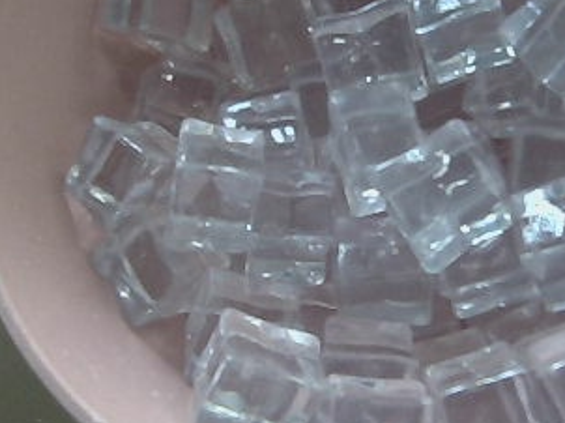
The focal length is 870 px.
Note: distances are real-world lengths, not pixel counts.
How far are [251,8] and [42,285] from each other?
0.091 m

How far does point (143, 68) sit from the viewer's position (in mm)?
238

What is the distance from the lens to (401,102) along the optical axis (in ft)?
0.696

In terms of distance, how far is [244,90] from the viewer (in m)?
0.229

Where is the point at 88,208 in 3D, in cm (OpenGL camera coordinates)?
(-4.6, 0.1, -21.4)

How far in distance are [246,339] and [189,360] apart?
0.018 meters

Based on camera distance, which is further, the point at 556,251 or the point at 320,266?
the point at 320,266

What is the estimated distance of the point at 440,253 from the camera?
19.9 centimetres

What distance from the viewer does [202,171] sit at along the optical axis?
209 millimetres

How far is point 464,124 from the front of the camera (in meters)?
0.212

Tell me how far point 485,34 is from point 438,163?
3.5cm

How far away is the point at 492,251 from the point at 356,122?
0.046 m

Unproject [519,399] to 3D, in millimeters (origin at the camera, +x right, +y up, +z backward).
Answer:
(46, -37, -167)

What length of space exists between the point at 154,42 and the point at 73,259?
0.204ft

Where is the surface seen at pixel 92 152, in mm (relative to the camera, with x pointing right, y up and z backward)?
(-46, 14, -215)

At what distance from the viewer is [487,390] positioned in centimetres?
17.0

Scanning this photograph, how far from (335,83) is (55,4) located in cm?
7.1

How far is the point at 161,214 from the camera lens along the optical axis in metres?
0.210

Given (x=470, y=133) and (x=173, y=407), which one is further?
(x=470, y=133)

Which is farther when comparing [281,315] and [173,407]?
[281,315]

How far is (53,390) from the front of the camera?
0.541 feet
